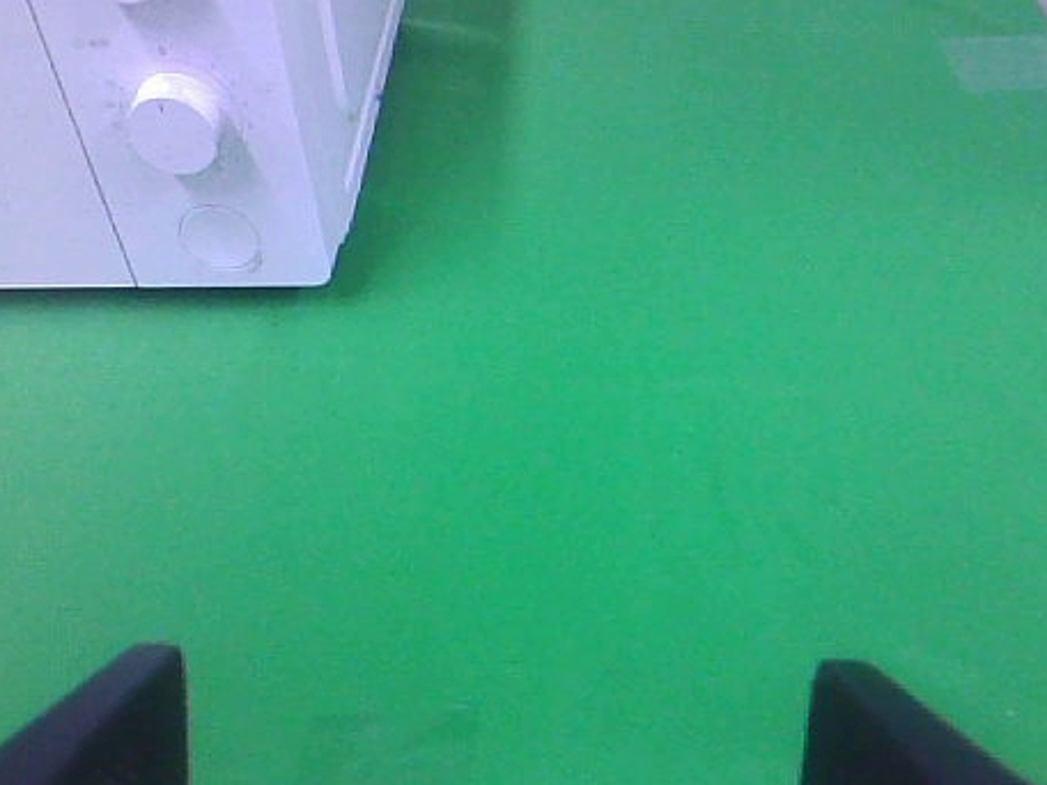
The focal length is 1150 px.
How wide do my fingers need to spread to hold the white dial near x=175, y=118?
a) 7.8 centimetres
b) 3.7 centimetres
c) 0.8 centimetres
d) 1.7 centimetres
b
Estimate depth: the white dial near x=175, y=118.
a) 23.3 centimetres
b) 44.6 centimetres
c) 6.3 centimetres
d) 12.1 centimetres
b
